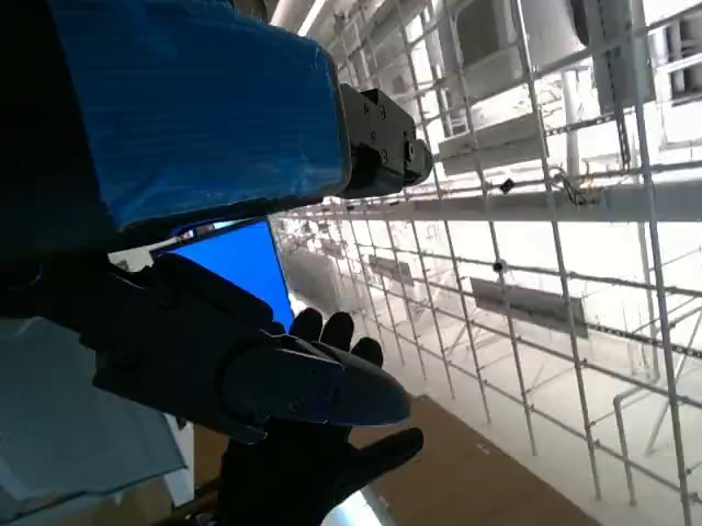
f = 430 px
- Measure the straight-line distance from pixel (32, 465) to pixel (95, 486). I need it in centimetres.
= 15
- Estimate how far from the lens pixel (32, 465) is. I need it in centimetres.
= 95
- Which lies at a shorter distance from the camera: pixel (180, 494) or pixel (68, 398)?
= pixel (68, 398)
- How long would a straight line from pixel (180, 494) to pixel (162, 444) be? I need it in centimetres.
= 29
- Measure how far pixel (68, 398) and pixel (43, 416) are from each other. I need it in centimetres.
= 6
- What's the camera's distance to pixel (162, 444)? I need it in centimetres.
= 108
- Please report the distance between the lens and pixel (95, 486). I need it in centimetres.
= 102
- Give me the range from the camera to pixel (115, 432). I need it in centimetres.
= 102
